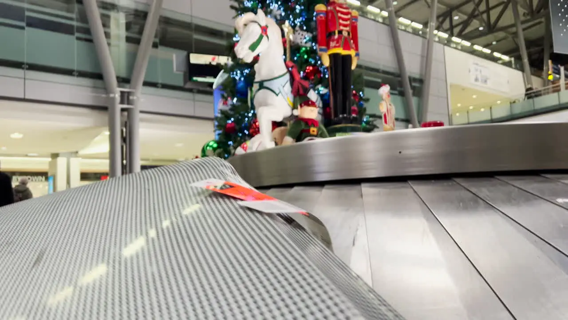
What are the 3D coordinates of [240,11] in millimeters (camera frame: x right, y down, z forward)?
(-559, -1898, 5504)

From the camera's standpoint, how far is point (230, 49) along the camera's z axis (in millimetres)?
5742

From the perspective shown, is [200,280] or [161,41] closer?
[200,280]

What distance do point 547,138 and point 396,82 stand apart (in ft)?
44.5

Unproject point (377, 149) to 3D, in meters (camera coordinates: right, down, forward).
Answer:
(0.55, -0.06, 2.52)

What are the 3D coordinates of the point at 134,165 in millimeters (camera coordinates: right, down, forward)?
(-3442, 118, 9922)

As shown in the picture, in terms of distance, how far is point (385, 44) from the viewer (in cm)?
1516

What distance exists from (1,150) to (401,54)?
13070mm

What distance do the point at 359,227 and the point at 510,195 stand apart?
2.53 ft

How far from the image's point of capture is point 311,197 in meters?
2.46

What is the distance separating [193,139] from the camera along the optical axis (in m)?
12.4

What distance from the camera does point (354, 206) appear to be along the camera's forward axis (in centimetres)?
210

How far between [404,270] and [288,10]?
4587 millimetres

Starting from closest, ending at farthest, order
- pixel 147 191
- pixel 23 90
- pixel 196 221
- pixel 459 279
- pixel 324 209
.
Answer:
1. pixel 196 221
2. pixel 147 191
3. pixel 459 279
4. pixel 324 209
5. pixel 23 90

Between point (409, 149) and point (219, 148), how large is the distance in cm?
384

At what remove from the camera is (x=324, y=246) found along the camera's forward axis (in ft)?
2.53

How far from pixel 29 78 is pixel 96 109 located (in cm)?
144

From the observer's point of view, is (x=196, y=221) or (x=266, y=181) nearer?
(x=196, y=221)

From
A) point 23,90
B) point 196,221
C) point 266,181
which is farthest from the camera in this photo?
point 23,90

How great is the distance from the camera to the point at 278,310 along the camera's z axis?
0.46 metres

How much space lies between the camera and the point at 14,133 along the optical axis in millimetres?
10188

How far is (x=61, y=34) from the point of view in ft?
29.8

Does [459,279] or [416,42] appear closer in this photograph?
[459,279]
